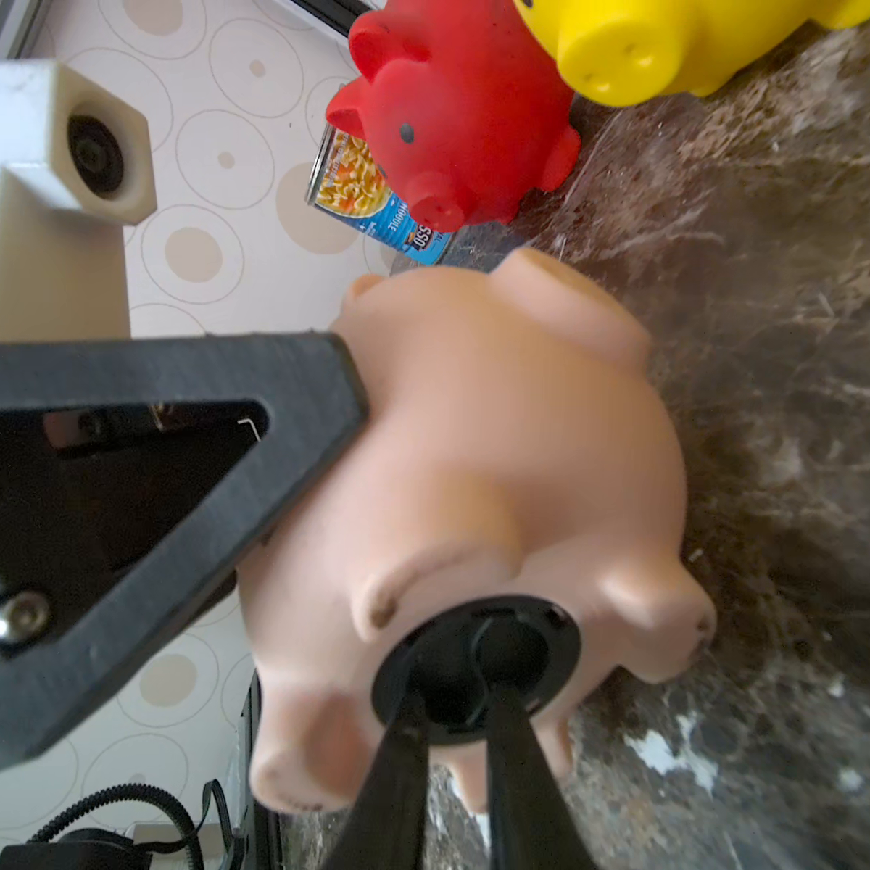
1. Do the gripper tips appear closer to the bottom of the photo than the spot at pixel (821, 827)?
No.
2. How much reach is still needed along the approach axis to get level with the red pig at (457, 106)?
18 centimeters ahead.
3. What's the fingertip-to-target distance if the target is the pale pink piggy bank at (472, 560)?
Distance is 4 centimeters.
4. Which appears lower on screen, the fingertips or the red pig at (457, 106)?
The fingertips are lower in the frame.
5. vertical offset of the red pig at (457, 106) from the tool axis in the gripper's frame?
Move 11 centimeters up.
